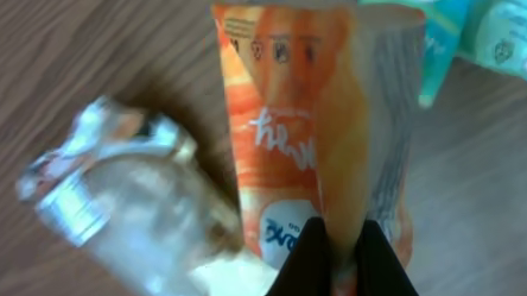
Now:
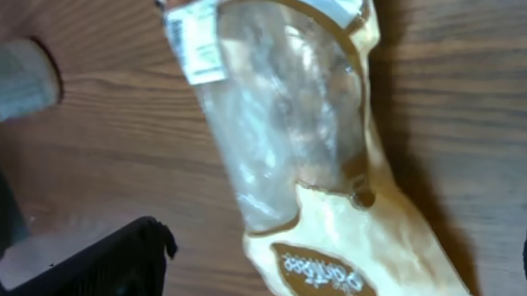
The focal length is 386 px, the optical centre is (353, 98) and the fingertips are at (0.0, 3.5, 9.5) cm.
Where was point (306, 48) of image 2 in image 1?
[150, 178]
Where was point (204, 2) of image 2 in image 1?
[67, 178]
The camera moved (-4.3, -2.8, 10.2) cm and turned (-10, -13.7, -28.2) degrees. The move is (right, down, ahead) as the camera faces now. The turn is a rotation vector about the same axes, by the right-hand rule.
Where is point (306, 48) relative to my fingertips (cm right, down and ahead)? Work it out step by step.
Same point in image 1: (150, 178)
Lens distortion: too large to triangulate
Depth by eye ≈ 15.1 cm
Right of the camera = (x - centre x) · depth / focal length = (306 - 353) · 15.1 / 386 = -1.8 cm
Down from the camera = (y - centre y) · depth / focal length = (48 - 98) · 15.1 / 386 = -2.0 cm
Offset = (right, down, depth) - fingertips = (-1.8, -2.0, 15.1) - (0.0, 3.5, 9.5) = (-1.8, -5.5, 5.6) cm
Between the fingers? no
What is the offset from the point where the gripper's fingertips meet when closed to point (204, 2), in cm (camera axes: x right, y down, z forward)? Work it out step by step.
Same point in image 1: (67, 178)
Lens distortion: small
Without the rotation = (67, 178) rotated by (10, 13.7, 28.2) degrees = (198, 0)
Disparity in x = 198 - 204 = -6 px, too small to triangulate
Depth by eye ≈ 17.6 cm
Right of the camera = (x - centre x) · depth / focal length = (204 - 353) · 17.6 / 386 = -6.8 cm
Down from the camera = (y - centre y) · depth / focal length = (2 - 98) · 17.6 / 386 = -4.4 cm
Offset = (right, down, depth) - fingertips = (-6.8, -4.4, 17.6) - (0.0, 3.5, 9.5) = (-6.8, -7.9, 8.1) cm
Between the fingers? no
